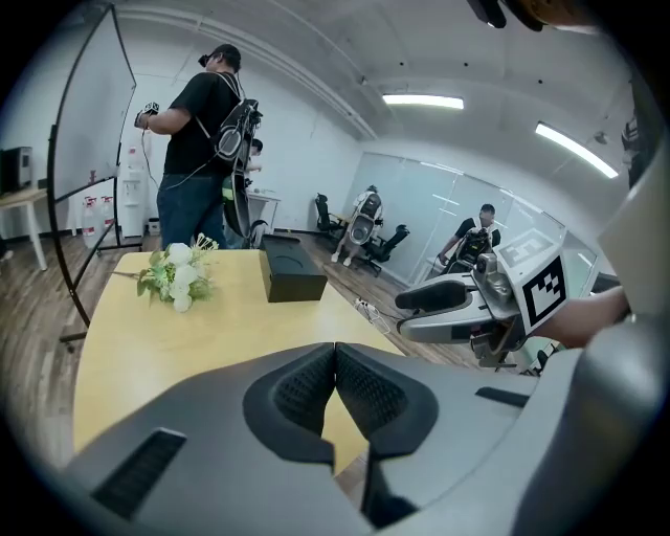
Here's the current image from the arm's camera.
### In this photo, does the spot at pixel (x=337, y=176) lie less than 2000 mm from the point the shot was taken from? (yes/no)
no

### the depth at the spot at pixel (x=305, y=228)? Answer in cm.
389.2

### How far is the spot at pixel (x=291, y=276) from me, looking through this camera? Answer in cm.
35.6

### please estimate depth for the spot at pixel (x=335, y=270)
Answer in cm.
267.1

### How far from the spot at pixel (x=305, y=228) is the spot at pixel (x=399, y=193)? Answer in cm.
237.9

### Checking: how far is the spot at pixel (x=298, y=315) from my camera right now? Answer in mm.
365

